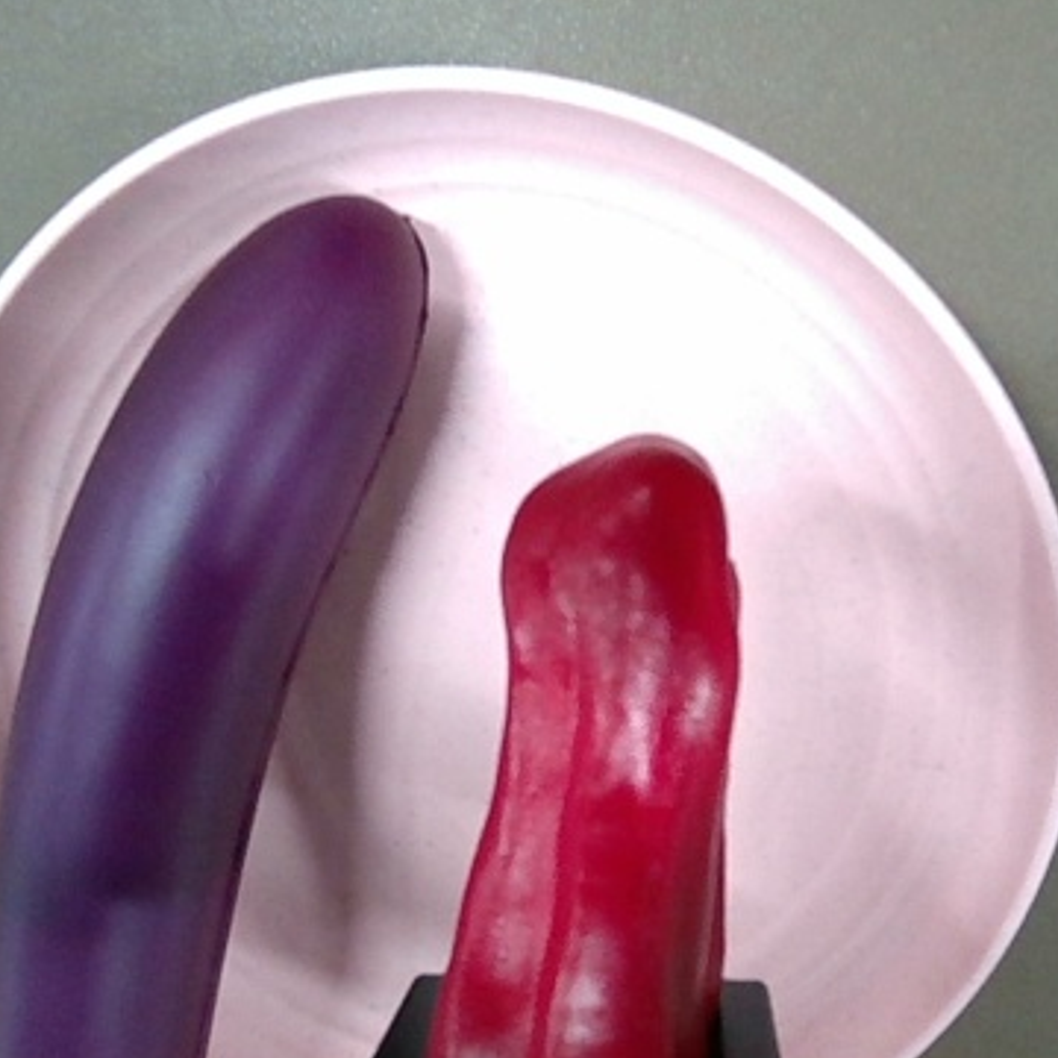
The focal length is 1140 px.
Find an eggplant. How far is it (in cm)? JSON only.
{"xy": [260, 407], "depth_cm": 16.3}
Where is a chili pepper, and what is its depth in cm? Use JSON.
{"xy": [580, 994], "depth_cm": 11.9}
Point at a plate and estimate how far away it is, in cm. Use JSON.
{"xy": [639, 277], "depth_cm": 18.0}
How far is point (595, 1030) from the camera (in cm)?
11.9
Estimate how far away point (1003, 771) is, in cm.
19.2
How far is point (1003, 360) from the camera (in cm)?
18.9
